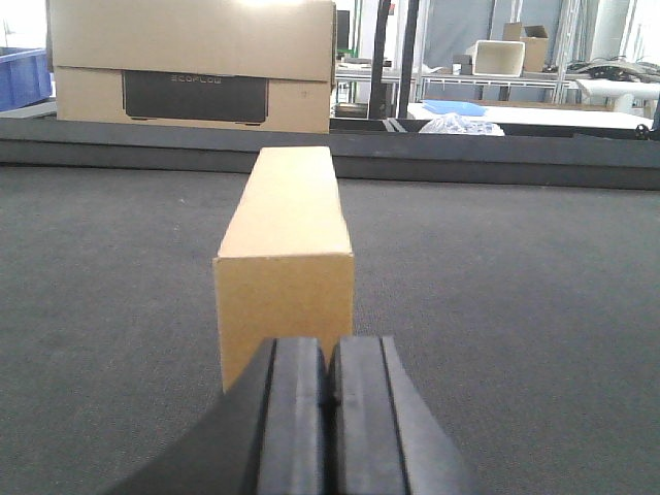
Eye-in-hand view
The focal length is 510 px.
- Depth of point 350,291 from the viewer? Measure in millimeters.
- 204 millimeters.
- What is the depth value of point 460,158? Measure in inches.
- 35.3 inches.
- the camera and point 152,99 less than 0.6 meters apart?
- No.
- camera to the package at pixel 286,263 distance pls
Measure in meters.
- 0.197 meters.
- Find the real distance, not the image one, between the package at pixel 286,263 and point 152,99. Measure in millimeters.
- 777 millimeters.
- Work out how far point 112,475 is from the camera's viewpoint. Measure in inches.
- 11.0 inches.
